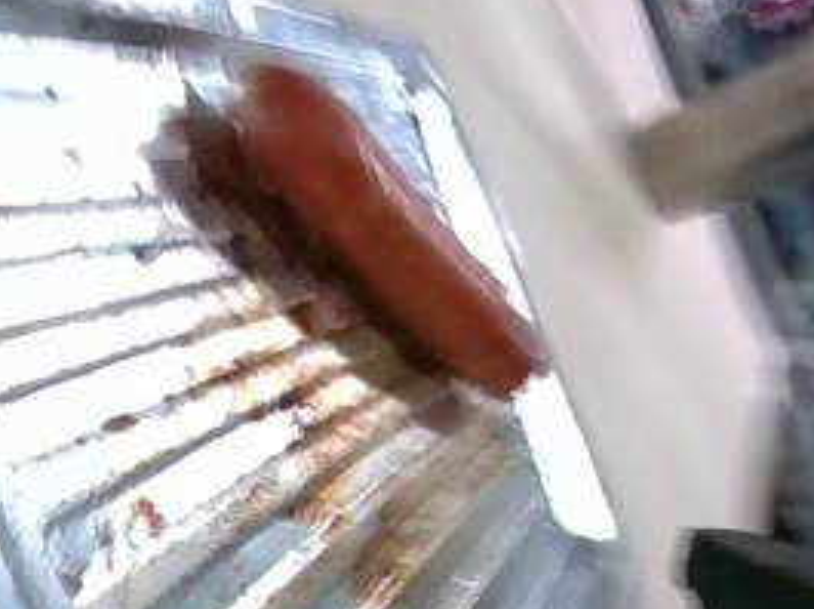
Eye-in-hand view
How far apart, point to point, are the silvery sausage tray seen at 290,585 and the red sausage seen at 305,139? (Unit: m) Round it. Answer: 0.07 m
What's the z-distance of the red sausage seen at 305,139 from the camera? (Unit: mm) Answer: 172 mm
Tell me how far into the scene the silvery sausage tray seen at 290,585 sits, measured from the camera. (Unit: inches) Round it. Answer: 6 in
